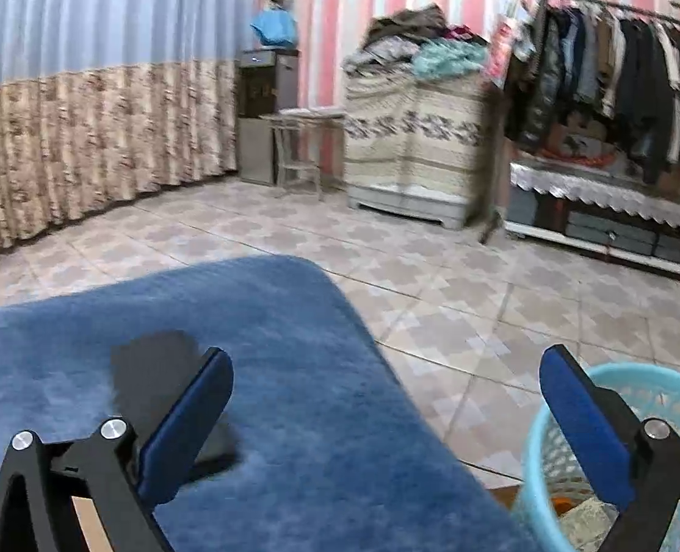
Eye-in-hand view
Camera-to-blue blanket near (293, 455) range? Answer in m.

0.23 m

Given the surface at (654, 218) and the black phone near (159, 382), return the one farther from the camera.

the surface at (654, 218)

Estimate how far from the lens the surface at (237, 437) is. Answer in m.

0.24 m

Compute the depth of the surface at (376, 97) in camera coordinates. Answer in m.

1.85 m

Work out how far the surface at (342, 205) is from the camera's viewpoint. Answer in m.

2.28 m

